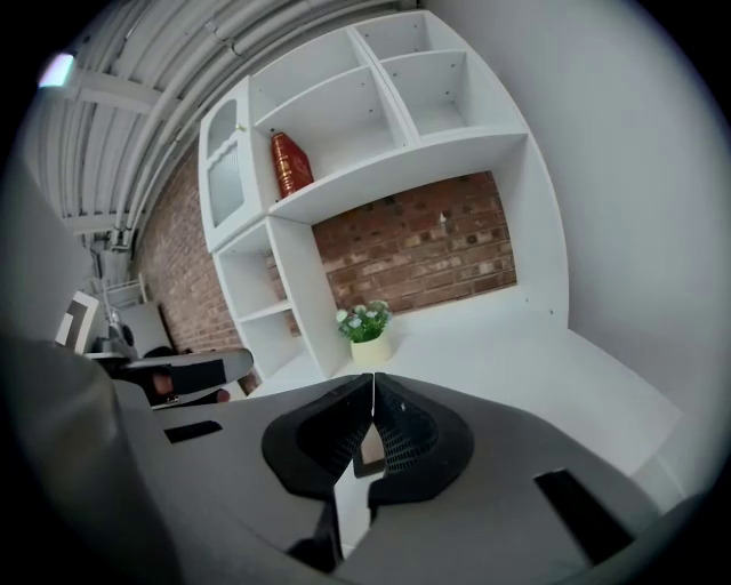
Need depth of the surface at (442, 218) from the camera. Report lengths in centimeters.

approx. 58.7 cm

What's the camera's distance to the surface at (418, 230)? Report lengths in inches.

approx. 24.2 in

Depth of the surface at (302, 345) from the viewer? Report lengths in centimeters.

approx. 72.6 cm

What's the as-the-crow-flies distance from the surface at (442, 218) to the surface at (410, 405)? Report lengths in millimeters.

approx. 658 mm

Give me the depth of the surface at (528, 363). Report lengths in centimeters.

approx. 28.5 cm

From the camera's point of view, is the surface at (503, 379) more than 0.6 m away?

no

